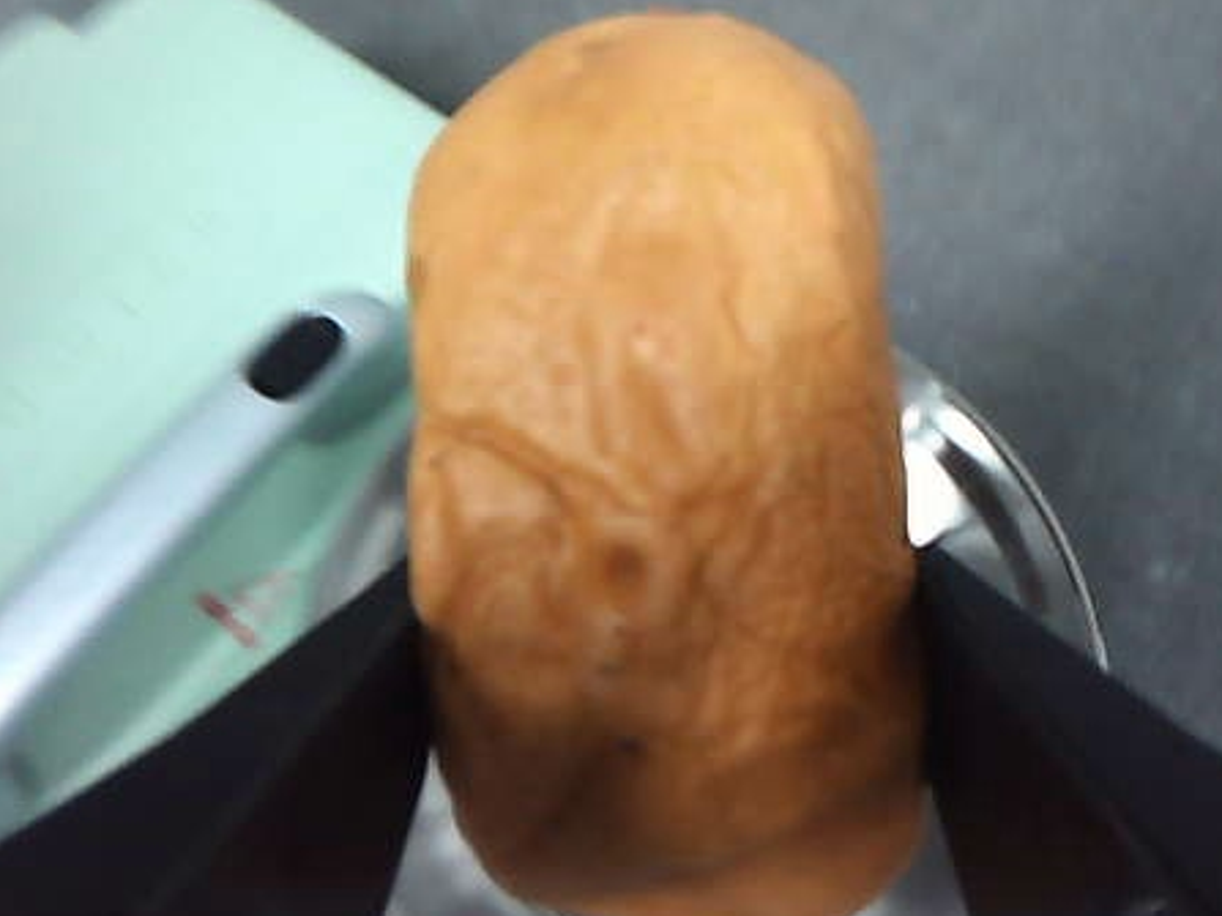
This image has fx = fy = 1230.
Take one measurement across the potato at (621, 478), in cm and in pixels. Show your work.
Physical size ≈ 4.4 cm
Opposite edges: (408, 492), (901, 462)
Size in pixels = sqrt((901 - 408)^2 + (492 - 462)^2) = 494 px
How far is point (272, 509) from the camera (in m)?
0.29
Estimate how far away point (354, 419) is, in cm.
29.1
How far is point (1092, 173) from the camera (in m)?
0.45
